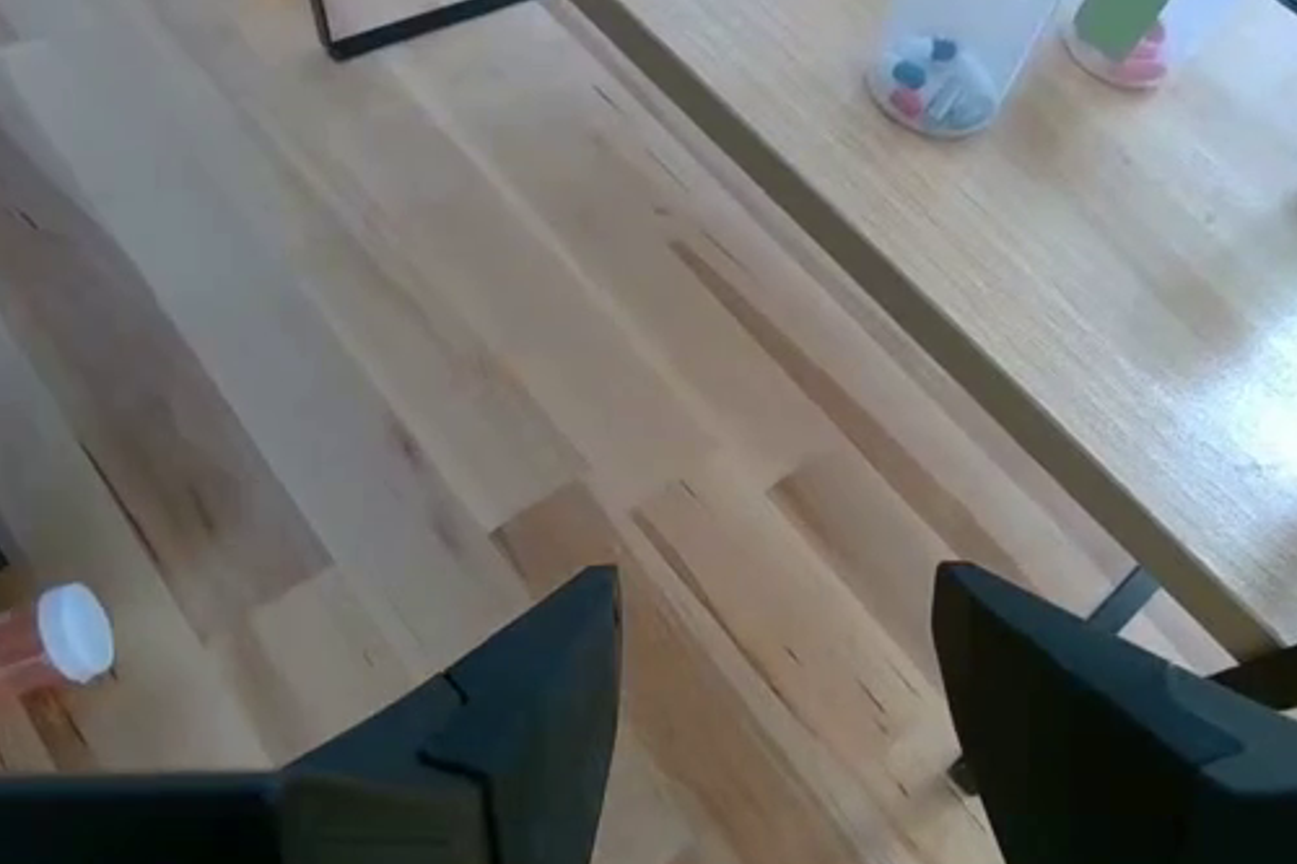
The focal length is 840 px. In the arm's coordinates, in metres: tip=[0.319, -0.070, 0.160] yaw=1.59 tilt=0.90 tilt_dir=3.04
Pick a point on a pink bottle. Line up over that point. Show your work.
Pink bottle: pixel (35, 647)
Going straight down, the gripper lands at: (663, 793)
Offset right in the picture ≈ -0.182 m
Offset up in the picture ≈ 0.033 m
Picture right, in the arm's axes = (cos(yaw), sin(yaw)) = (cos(1.59), sin(1.59)) = (-0.019, 1.000)
Picture up, in the arm's axes = (-sin(yaw), cos(yaw)) = (-1.000, -0.019)
Move = offset right * picture right + offset up * picture up = -0.182 * (-0.019, 1.000) + 0.033 * (-1.000, -0.019) = (-0.030, -0.183) m
New position = tip + move = (0.319, -0.070) + (-0.030, -0.183) = (0.289, -0.253) m
Length of the move = sqrt((-0.030)^2 + (-0.183)^2) = 0.185 m
Lined up already (within 0.02 m)? 0.185 >= 0.02, so no
